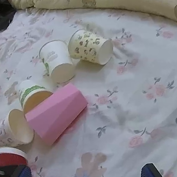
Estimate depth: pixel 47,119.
0.251 m
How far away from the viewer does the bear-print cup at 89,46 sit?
0.319 m
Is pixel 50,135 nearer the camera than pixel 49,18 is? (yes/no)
yes
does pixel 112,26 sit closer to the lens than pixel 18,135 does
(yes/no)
no
